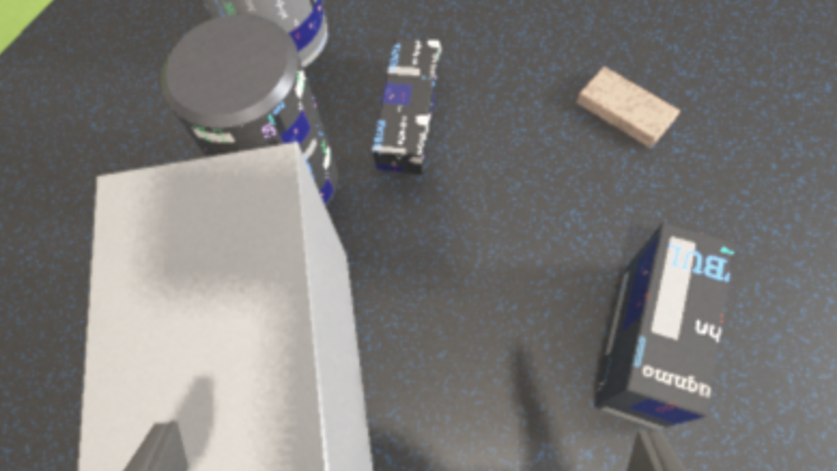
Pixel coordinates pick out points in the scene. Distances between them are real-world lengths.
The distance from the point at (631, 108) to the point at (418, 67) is 138 millimetres.
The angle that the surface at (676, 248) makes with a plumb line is 90°.
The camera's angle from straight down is 23°.
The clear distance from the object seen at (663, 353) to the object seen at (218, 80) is 181 millimetres.
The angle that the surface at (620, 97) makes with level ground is 0°.
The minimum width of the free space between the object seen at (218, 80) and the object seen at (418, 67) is 25 millimetres.
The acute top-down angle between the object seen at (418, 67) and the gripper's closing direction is 82°.
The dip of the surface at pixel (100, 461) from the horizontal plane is 0°.
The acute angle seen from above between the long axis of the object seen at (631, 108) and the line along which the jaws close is 41°.
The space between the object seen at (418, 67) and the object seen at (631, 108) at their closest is 94 millimetres.
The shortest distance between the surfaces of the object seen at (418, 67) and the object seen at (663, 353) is 134 millimetres.
